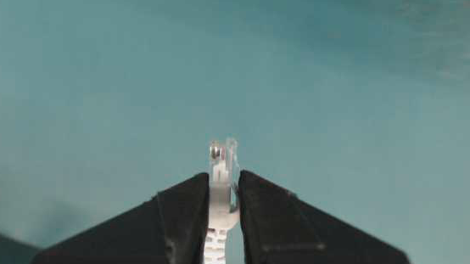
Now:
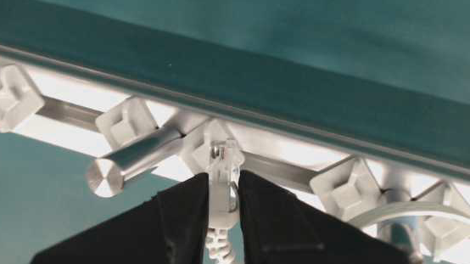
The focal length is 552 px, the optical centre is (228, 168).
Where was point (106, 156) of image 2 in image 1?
out of view
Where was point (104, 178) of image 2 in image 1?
out of view
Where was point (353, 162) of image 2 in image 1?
out of view
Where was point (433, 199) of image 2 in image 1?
out of view
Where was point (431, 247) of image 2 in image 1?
out of view
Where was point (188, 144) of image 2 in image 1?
out of view
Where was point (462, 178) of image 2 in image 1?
out of view
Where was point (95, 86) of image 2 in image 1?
out of view
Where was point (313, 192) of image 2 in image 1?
out of view
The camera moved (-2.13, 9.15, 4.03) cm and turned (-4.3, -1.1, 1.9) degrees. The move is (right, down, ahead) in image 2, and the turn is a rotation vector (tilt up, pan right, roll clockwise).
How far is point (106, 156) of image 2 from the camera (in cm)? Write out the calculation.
In image 1: out of view, so can't triangulate
Estimated depth: about 16.0 cm
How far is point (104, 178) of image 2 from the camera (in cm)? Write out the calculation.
In image 1: out of view, so can't triangulate
Estimated depth: about 15.7 cm
